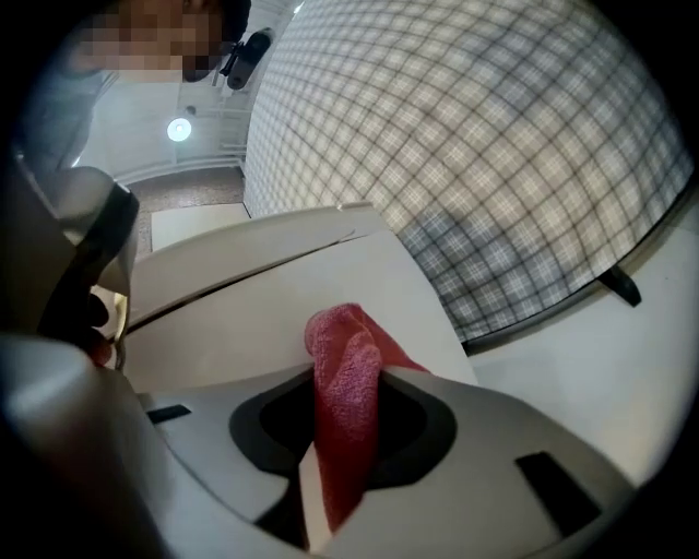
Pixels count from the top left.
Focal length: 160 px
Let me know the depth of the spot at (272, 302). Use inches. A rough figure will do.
Around 5 inches.

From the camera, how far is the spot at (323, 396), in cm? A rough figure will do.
Around 8 centimetres.

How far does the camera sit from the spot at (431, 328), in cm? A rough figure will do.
Around 23 centimetres.

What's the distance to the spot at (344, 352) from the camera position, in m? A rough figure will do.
Around 0.10 metres.

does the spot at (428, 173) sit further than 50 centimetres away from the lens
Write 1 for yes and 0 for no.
0

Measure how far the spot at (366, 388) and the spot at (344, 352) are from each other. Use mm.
Around 25 millimetres.

